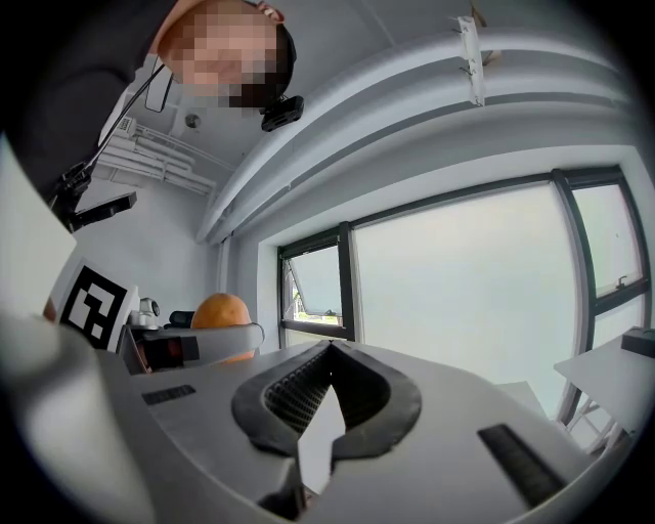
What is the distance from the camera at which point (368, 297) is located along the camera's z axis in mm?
1132

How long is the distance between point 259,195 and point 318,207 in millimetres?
472

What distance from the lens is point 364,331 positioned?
3.647ft

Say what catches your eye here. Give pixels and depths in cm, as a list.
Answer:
- fruit [220, 311]: 13.6 cm

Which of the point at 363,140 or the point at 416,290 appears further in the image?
the point at 416,290

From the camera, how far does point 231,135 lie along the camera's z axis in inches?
58.92

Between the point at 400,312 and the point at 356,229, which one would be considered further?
the point at 356,229

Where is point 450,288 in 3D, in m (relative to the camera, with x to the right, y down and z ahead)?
(0.746, 0.165, 0.803)

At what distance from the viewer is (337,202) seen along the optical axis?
97.2 cm

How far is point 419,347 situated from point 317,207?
1.194 m

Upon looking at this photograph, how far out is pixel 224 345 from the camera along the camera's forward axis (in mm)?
110

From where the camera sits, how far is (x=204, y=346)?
9.6cm

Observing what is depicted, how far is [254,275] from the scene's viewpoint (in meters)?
1.539

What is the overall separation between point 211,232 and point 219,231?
411 mm

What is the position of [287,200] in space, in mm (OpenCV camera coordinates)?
(-367, -530, 1259)

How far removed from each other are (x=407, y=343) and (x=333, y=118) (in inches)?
56.85

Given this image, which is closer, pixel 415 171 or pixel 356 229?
pixel 415 171

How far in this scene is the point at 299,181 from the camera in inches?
41.81
